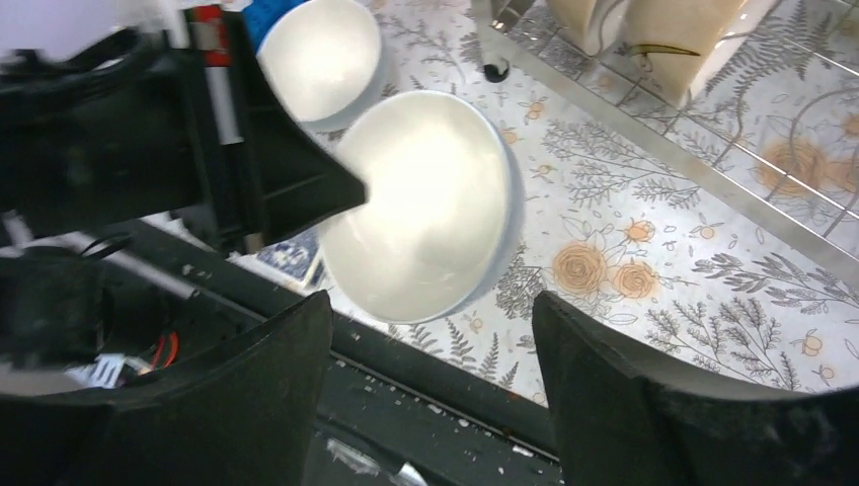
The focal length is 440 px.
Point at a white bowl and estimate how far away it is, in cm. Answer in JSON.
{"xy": [418, 248], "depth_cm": 26.0}
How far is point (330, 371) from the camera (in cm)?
37.5
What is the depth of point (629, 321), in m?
0.328
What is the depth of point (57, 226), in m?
0.149
